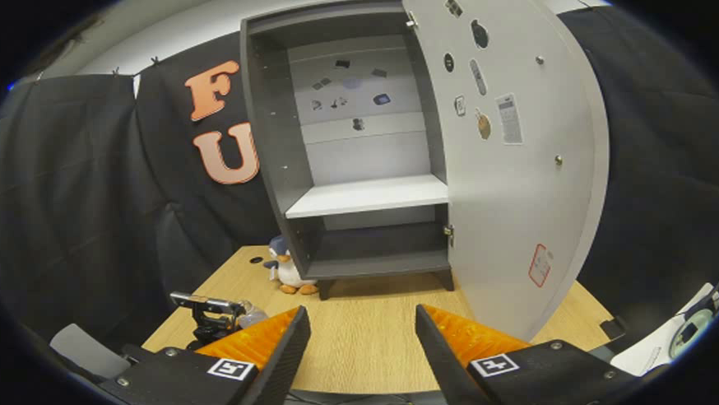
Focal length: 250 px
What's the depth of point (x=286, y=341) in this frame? 98 millimeters.
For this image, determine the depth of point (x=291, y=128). 720 millimeters.
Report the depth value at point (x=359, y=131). 836 millimeters.
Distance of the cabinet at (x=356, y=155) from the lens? 869 millimeters.
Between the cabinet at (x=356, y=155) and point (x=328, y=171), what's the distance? 121 millimeters.
